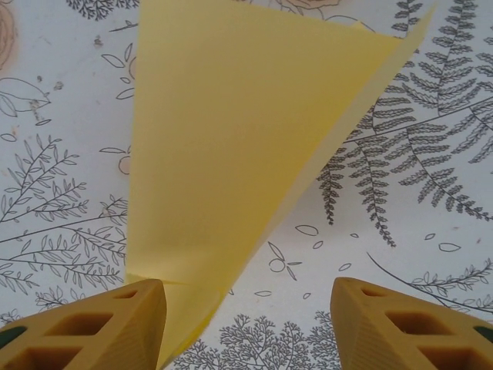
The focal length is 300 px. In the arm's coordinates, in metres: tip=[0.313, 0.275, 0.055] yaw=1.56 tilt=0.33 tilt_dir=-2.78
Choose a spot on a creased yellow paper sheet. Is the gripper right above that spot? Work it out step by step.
Creased yellow paper sheet: at (250, 92)
Spot straight below the gripper: (260, 247)
Error right in the picture ≈ -0.004 m
Error up in the picture ≈ 0.066 m
Picture right, in the arm's axes = (cos(yaw), sin(yaw)) = (cos(1.56), sin(1.56)) = (0.011, 1.000)
Picture up, in the arm's axes = (-sin(yaw), cos(yaw)) = (-1.000, 0.011)
Move = error right × picture right + error up × picture up = -0.004 × (0.011, 1.000) + 0.066 × (-1.000, 0.011) = (-0.066, -0.003) m
Goal = tip + move = (0.313, 0.275) + (-0.066, -0.003) = (0.247, 0.272) m
Distance to move = √((-0.066)² + (-0.003)²) = 0.066 m
Lined up (within 0.02 m)? 0.066 ≥ 0.02, so no
